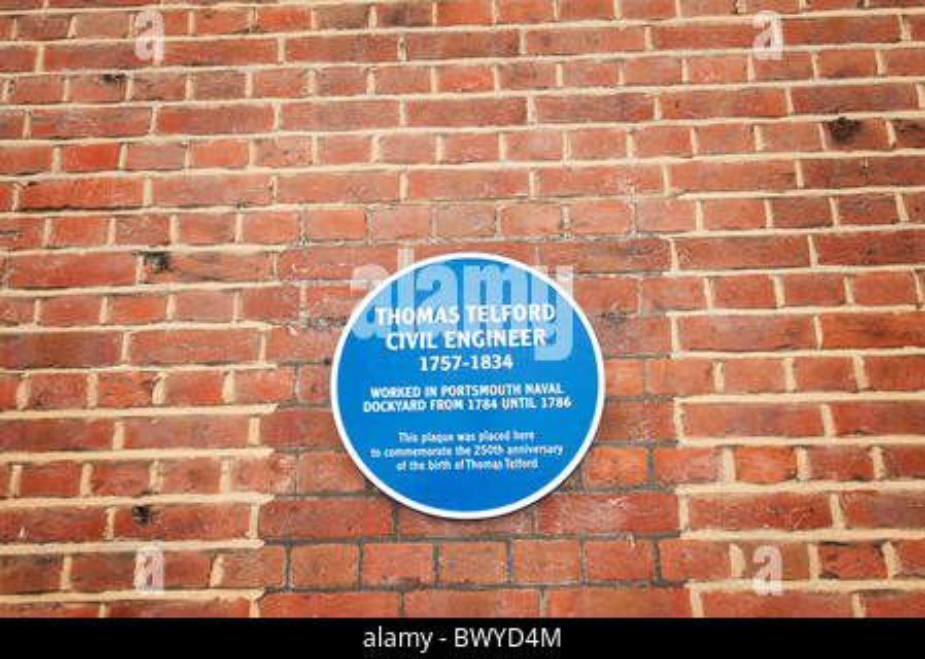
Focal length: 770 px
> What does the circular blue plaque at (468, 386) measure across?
433 millimetres
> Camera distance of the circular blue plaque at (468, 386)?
1221 millimetres
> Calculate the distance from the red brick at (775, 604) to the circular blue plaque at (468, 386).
567 millimetres
